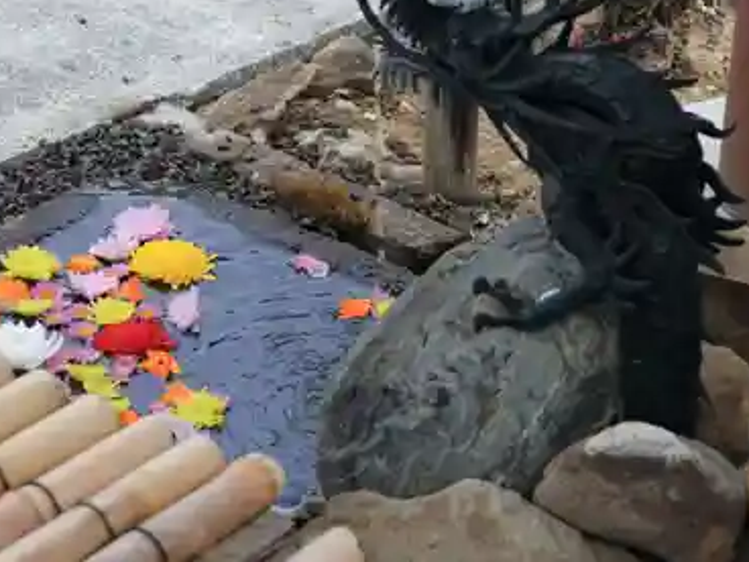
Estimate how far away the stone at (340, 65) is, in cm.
414.5
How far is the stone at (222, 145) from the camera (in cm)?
370.9
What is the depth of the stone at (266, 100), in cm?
397.9
